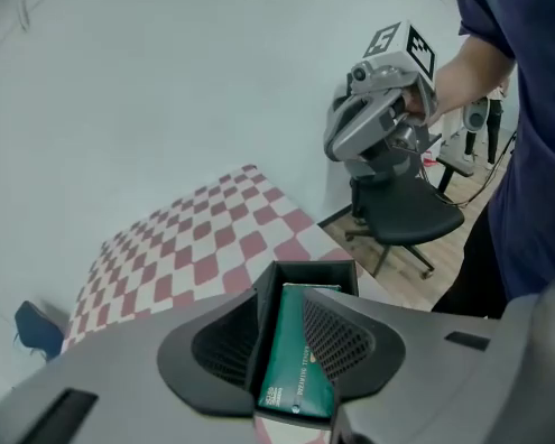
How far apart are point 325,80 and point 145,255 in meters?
1.263

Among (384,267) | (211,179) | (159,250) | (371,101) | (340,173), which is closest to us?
(371,101)

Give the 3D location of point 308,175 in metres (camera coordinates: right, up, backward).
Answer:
(0.215, 0.316, -1.109)

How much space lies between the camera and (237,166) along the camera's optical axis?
0.878 metres

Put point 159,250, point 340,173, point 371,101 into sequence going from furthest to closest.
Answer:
point 340,173, point 159,250, point 371,101

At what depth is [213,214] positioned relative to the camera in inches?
24.08

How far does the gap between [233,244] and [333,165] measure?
0.985 meters

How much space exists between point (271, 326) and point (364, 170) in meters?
0.604

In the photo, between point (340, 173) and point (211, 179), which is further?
point (340, 173)

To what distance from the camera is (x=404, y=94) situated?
131 millimetres

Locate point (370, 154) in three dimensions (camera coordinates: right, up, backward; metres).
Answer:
(0.135, 0.096, -0.213)

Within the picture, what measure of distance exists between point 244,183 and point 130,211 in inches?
25.89

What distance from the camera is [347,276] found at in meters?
0.237

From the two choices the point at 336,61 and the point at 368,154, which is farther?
the point at 336,61

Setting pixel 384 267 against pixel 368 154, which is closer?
pixel 368 154

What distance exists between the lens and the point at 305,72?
712 mm

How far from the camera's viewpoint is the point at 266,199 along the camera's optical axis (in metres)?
0.586

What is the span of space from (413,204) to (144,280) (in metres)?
1.148

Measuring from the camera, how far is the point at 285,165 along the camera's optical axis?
99.6 centimetres

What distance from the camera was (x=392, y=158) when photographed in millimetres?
886

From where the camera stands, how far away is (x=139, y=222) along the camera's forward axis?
77.5cm

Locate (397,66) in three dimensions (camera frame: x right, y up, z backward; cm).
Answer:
(13.6, 17.2, -11.8)

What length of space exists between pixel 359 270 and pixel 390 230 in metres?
0.472
